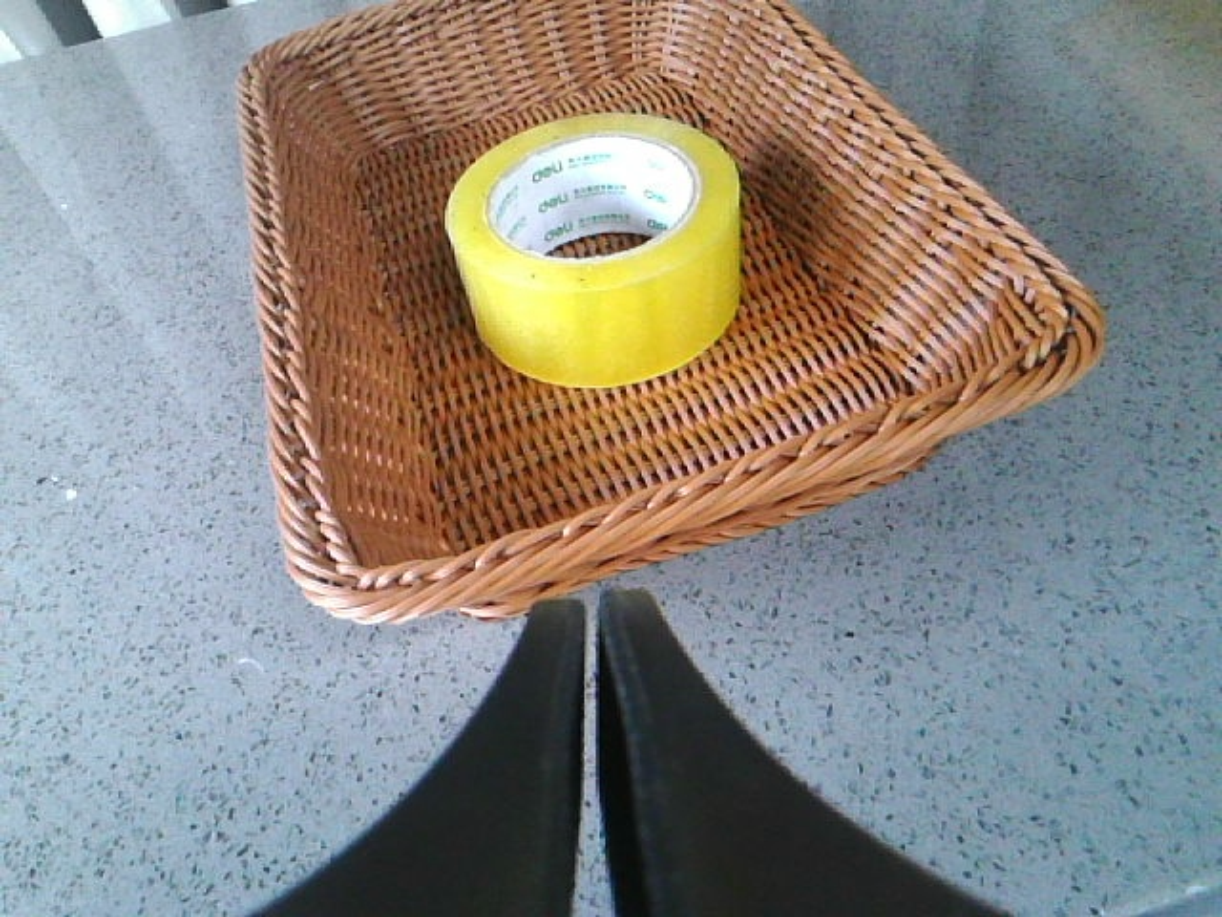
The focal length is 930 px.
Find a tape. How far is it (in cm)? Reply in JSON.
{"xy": [625, 316], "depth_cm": 32.4}
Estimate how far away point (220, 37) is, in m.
0.621
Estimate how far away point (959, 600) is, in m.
0.292
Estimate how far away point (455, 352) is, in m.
0.378
